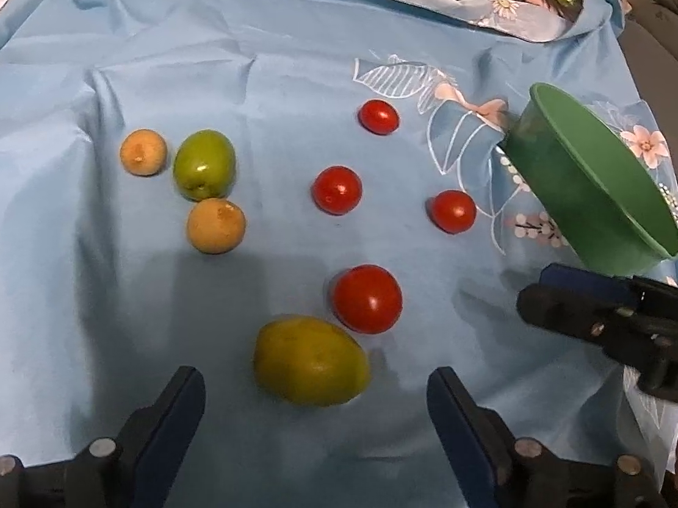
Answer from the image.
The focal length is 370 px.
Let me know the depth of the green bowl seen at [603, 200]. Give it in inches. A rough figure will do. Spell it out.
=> Eight inches.
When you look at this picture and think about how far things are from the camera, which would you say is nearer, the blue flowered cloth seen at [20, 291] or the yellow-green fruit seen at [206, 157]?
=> The blue flowered cloth.
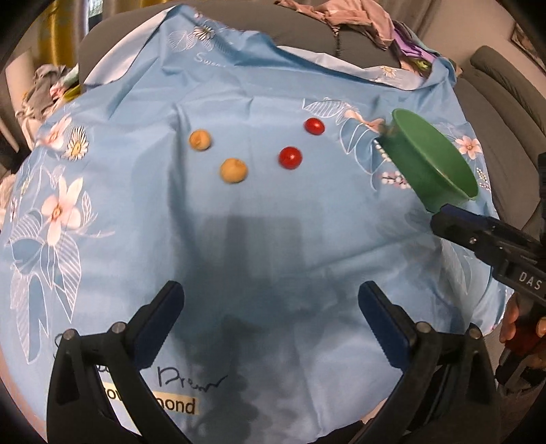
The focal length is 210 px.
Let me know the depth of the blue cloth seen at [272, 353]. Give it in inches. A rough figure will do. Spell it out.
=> Five inches.
